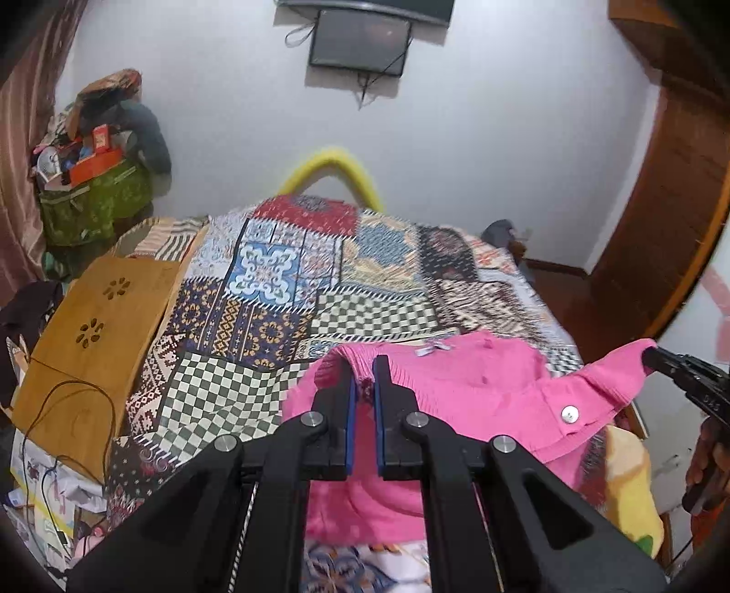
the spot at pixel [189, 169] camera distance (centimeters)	112
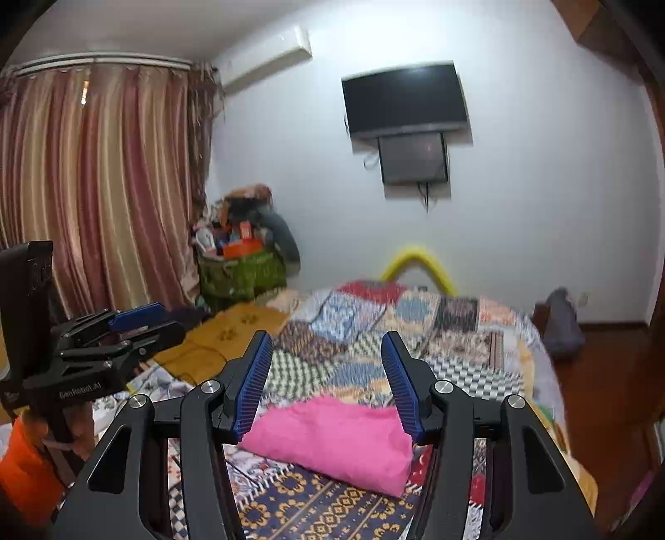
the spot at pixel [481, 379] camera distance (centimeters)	42
